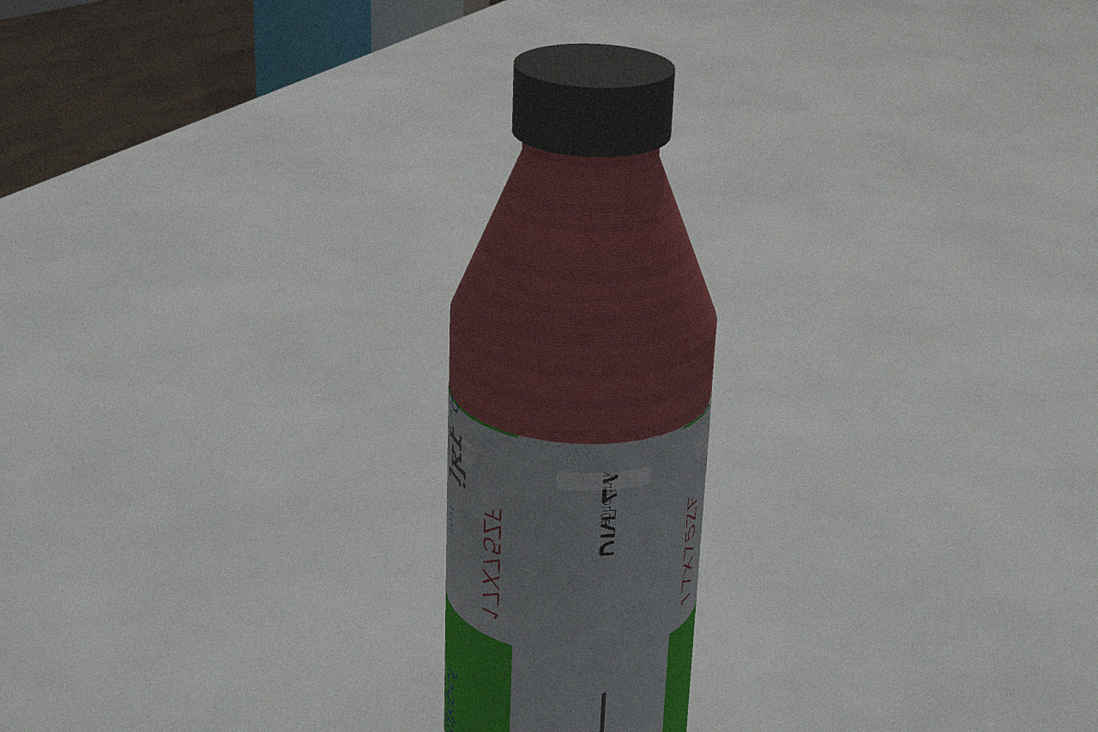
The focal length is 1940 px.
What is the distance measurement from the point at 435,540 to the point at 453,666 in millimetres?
122

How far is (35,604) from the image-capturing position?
485 millimetres

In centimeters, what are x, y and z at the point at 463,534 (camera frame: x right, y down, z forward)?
(-1.7, 3.3, 38.4)

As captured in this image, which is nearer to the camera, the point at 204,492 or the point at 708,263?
the point at 204,492

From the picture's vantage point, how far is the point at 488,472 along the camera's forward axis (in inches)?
14.64

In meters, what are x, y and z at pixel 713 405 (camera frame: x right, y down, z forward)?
(0.051, 0.012, 0.604)

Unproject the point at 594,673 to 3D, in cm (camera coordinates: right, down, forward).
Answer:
(0.9, 6.1, 38.3)

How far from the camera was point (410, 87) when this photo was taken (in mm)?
909

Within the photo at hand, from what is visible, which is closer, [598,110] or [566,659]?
[598,110]

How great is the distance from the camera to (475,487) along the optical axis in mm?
376

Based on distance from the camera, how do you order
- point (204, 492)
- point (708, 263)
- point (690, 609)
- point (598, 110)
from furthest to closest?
point (708, 263)
point (204, 492)
point (690, 609)
point (598, 110)

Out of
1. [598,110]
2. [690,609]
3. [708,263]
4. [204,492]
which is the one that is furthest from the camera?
[708,263]

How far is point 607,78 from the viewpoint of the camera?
35.1cm

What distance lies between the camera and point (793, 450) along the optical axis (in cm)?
57.8

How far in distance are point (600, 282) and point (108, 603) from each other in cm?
19.4

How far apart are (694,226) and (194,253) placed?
0.628ft

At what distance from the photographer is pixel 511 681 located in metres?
0.387

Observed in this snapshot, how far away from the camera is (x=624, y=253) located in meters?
0.356

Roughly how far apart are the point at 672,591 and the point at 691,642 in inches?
0.87

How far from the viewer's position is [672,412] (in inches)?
14.42

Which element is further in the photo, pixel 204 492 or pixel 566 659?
pixel 204 492

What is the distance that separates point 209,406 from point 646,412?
10.22 inches

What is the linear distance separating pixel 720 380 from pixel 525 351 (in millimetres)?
271
